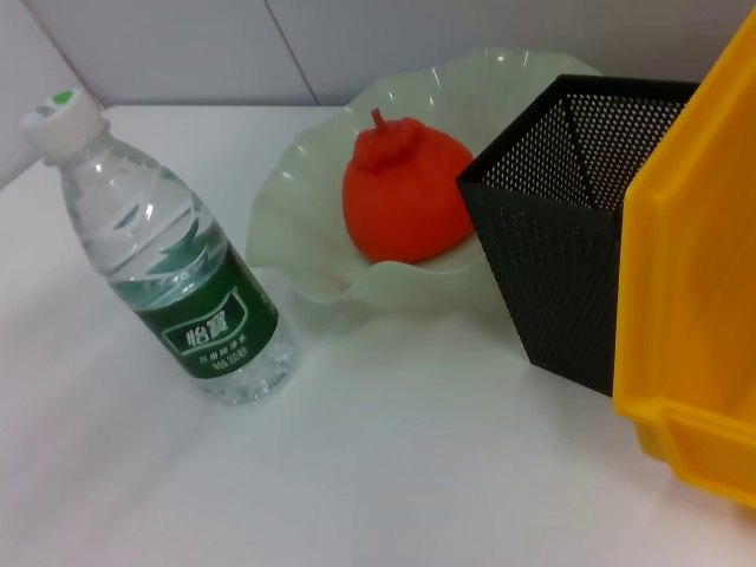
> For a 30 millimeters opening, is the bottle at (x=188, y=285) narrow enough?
No.
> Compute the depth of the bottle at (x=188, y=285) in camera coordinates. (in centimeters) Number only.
34.1
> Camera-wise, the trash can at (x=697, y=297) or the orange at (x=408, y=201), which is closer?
trash can
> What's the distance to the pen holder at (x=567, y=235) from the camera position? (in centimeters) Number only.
24.6
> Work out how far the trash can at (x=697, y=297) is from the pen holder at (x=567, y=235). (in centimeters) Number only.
4.6
